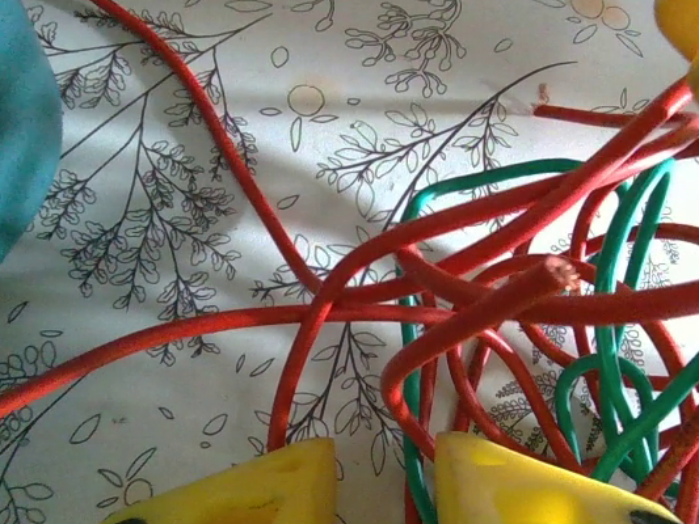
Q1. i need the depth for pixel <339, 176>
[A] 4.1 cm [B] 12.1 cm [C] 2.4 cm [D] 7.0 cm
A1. [B]

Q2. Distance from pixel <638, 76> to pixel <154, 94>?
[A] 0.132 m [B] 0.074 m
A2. [A]

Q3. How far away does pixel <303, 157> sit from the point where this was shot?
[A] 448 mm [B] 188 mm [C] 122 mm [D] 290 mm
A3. [C]

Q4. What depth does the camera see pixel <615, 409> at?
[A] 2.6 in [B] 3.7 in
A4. [B]

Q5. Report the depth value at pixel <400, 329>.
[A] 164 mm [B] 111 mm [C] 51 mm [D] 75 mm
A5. [B]

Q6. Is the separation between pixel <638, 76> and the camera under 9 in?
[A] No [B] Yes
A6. [B]

